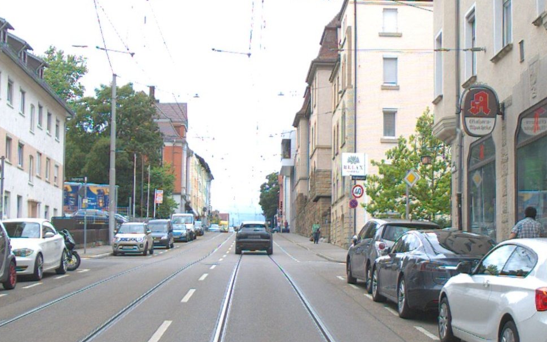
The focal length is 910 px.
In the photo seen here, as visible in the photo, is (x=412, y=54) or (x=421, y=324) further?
(x=412, y=54)

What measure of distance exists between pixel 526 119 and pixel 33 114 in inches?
1508

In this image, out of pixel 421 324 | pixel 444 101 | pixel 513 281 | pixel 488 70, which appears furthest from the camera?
pixel 444 101

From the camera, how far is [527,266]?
399 inches

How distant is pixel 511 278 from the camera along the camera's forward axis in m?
9.60

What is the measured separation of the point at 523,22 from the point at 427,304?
899 centimetres

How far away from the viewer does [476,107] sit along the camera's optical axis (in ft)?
72.2

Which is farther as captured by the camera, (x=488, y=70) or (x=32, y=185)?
(x=32, y=185)

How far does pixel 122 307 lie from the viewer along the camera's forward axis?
15090 mm

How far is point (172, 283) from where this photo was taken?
2087 centimetres

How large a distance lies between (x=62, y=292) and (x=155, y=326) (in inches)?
233

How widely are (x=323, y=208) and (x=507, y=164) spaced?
55.5 meters

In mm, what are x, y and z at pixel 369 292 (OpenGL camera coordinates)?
(2138, -2569, -20061)

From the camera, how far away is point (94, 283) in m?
20.5

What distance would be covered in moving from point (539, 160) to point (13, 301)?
38.5ft

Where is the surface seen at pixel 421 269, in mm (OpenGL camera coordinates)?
(2344, -1477, -14359)

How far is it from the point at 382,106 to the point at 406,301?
142ft

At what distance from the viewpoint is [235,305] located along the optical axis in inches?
627

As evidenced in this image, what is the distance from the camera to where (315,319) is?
13.9 m

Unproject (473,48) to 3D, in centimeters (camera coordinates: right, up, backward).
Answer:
(523, 304, -2395)

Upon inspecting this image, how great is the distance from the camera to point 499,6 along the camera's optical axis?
23135 mm

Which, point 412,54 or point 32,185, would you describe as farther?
point 412,54

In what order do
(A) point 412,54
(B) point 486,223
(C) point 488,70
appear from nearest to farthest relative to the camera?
(C) point 488,70, (B) point 486,223, (A) point 412,54
